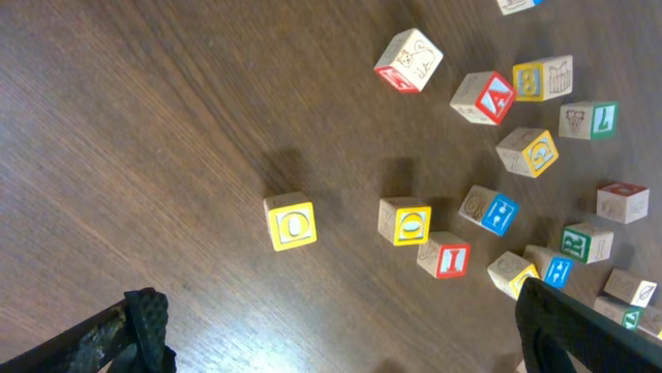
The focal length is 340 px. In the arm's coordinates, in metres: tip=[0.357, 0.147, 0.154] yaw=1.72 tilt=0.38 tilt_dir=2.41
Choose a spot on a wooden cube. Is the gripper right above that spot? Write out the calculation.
Wooden cube: at (410, 60)
Where the gripper would land: (264, 186)
Error right in the image ≈ 0.097 m
Error up in the image ≈ 0.090 m
Image right, in the arm's axes = (cos(yaw), sin(yaw)) = (cos(1.72), sin(1.72)) = (-0.149, 0.989)
Image up, in the arm's axes = (-sin(yaw), cos(yaw)) = (-0.989, -0.149)
Move = error right × image right + error up × image up = 0.097 × (-0.149, 0.989) + 0.090 × (-0.989, -0.149) = (-0.103, 0.083) m
Goal = tip + move = (0.357, 0.147) + (-0.103, 0.083) = (0.254, 0.230) m
Length of the move = √((-0.103)² + 0.083²) = 0.132 m
Lined up (within 0.02 m)? 0.132 ≥ 0.02, so no
